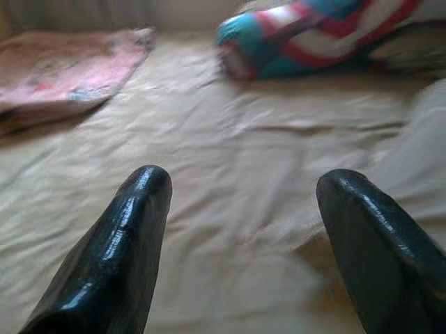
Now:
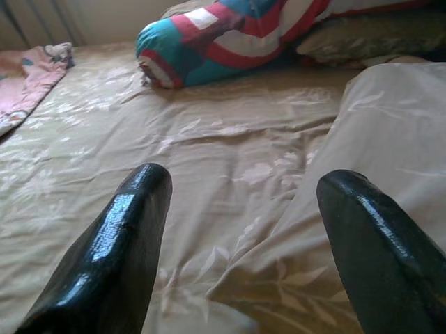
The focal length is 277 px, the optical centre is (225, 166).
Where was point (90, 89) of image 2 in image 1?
[170, 72]
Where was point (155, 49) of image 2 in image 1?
[237, 41]
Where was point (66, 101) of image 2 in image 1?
[149, 81]
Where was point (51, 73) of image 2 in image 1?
[134, 54]
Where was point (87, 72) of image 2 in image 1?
[165, 56]
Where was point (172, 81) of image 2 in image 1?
[248, 72]
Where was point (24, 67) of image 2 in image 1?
[112, 47]
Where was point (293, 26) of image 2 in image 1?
[372, 31]
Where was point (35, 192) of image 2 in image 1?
[127, 156]
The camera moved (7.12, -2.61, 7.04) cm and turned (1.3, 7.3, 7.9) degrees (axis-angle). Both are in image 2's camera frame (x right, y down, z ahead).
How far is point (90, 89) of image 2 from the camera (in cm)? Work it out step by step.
Same point in image 1: (170, 72)
Lens distortion: small
With the camera's turn undone = (170, 72) rotated by (-1.3, -7.3, -7.9) degrees = (120, 87)
Disparity in x = 120 - 90 = 30 px
Pixels from centre = 120 - 225 = -105 px
Depth = (focal length * move right - pixels from centre * move ahead) / disparity = (277 * 7.12 - (-105) * 7.04) / 30 = (1972.24 - (-739.2)) / 30 = 2711.44 / 30 = 90.4 cm
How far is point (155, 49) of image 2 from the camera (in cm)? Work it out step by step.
Same point in image 1: (237, 41)
Lens distortion: small
With the camera's turn undone = (237, 41) rotated by (-1.3, -7.3, -7.9) degrees = (185, 50)
Disparity in x = 185 - 155 = 30 px
Pixels from centre = 185 - 225 = -40 px
Depth = (focal length * move right - pixels from centre * move ahead) / disparity = (277 * 7.12 - (-40) * 7.04) / 30 = (1972.24 - (-281.6)) / 30 = 2253.84 / 30 = 75.1 cm
